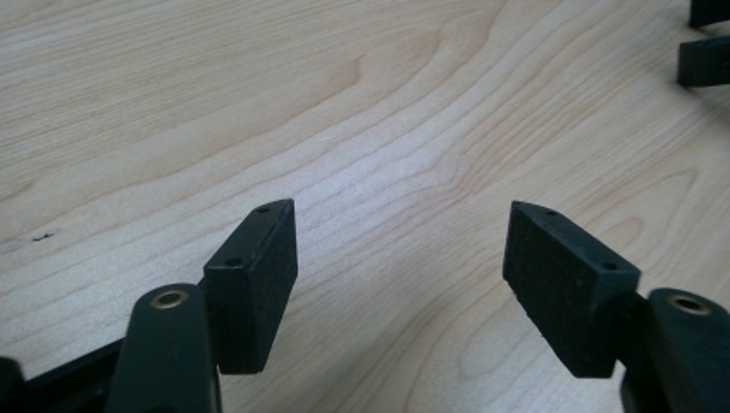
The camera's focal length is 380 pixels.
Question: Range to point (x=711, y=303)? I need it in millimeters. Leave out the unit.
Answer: 63

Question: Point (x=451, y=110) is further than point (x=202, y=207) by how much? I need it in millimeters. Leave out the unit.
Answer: 40

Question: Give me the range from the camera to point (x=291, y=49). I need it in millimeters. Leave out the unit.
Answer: 171

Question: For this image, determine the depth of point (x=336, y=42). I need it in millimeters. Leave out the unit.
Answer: 178

